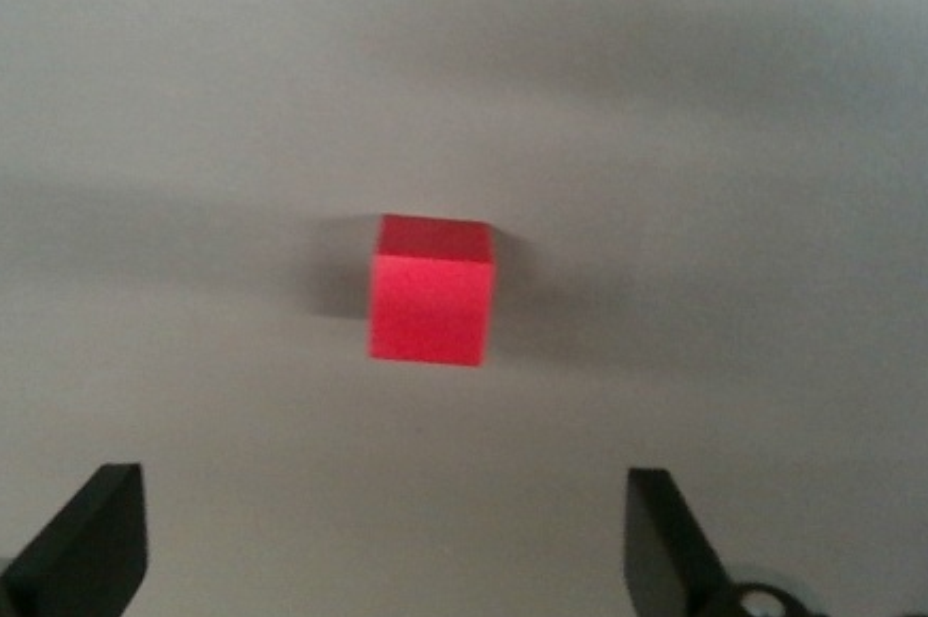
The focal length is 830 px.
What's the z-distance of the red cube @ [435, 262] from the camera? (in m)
0.220 m.

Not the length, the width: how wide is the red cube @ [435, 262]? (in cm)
Just about 3.2 cm.

